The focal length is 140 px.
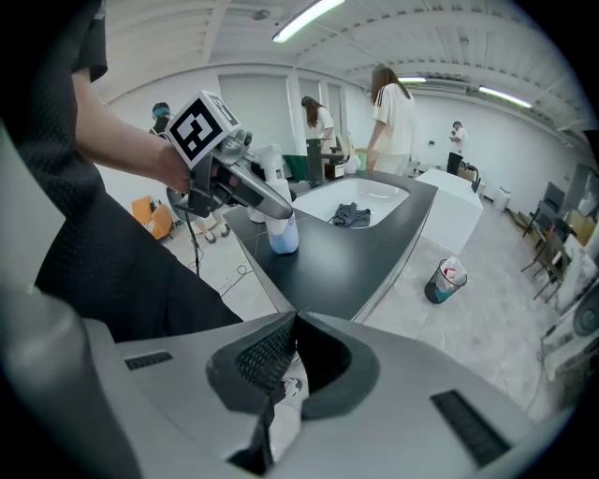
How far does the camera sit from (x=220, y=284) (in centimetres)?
116.3

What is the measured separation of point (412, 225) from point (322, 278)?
261 mm

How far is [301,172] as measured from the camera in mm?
2997

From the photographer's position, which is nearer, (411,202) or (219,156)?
(219,156)

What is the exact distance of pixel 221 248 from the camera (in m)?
1.566

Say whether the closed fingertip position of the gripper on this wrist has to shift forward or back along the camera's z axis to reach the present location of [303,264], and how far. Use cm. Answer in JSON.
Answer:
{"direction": "forward", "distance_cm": 12.8}

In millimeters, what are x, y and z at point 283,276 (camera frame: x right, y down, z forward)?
(-25, 54, 220)

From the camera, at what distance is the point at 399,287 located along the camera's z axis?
946mm

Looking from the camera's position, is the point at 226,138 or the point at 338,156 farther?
the point at 338,156

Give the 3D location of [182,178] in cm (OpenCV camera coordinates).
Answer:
(-16.0, -8.9, 15.2)

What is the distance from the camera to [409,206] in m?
0.357

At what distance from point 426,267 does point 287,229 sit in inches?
57.55

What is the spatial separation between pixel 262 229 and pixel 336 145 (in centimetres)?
53.0

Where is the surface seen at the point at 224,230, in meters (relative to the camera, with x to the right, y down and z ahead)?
(-1.001, -0.162, 1.768)

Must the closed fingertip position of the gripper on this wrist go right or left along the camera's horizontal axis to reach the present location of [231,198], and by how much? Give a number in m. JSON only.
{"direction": "left", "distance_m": 0.101}

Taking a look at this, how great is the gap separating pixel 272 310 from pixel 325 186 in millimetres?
877

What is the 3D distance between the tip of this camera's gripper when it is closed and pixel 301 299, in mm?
84

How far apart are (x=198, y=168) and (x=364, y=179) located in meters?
0.679

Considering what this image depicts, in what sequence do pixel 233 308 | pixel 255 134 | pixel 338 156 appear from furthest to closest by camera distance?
pixel 255 134, pixel 233 308, pixel 338 156

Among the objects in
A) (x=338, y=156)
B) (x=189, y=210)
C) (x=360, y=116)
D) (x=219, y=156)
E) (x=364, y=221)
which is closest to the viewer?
(x=219, y=156)

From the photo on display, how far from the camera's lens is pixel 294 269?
0.745ft

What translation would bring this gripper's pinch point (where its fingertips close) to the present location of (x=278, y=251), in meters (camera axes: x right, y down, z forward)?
(-0.029, -0.038, 0.139)

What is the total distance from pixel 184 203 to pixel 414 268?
1520 millimetres

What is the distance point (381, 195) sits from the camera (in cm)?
56.3

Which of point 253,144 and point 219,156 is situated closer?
point 219,156

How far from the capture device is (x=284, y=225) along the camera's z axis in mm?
219

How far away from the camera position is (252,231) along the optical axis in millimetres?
332
